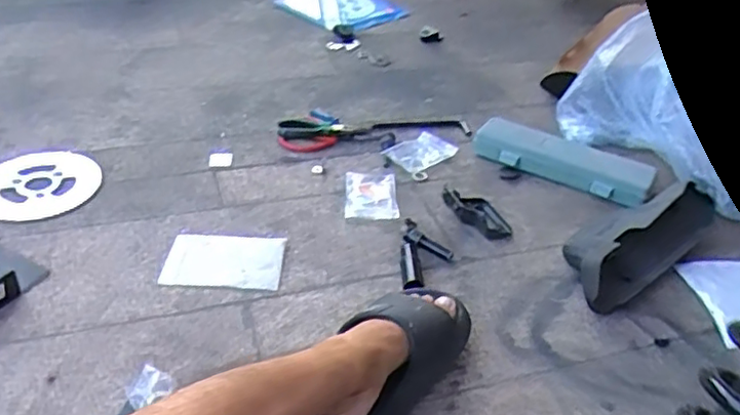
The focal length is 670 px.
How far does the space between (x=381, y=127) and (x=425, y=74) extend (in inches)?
9.84

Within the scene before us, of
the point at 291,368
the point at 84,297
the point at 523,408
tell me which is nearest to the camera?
the point at 291,368

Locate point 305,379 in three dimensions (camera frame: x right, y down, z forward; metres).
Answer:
(-0.054, 0.144, 0.558)

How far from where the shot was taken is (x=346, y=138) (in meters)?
1.128

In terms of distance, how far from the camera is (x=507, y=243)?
37.16 inches

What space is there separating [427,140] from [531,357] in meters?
0.462

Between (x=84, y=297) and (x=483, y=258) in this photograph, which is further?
(x=483, y=258)

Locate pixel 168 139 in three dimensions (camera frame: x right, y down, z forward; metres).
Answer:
(-0.328, -0.111, 1.091)

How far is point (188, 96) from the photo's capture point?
121.0 centimetres

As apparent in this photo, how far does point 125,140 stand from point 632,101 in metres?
0.843

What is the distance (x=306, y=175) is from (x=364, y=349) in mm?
461

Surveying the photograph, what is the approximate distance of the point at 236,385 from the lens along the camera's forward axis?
482 millimetres

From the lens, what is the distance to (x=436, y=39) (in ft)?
4.903

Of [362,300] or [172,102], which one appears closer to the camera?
[362,300]

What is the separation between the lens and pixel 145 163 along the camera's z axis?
1.027 meters

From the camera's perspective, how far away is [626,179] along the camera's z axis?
1040 mm

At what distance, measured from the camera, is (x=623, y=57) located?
1.113 metres

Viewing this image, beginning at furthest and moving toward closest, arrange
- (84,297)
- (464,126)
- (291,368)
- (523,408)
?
(464,126), (84,297), (523,408), (291,368)

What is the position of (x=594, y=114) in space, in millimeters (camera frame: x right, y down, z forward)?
(385, -160, 1143)

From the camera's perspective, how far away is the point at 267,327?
78.9 centimetres

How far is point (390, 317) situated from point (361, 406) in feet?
0.326

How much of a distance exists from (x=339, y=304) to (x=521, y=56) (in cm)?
87.8

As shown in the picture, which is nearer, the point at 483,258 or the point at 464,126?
the point at 483,258
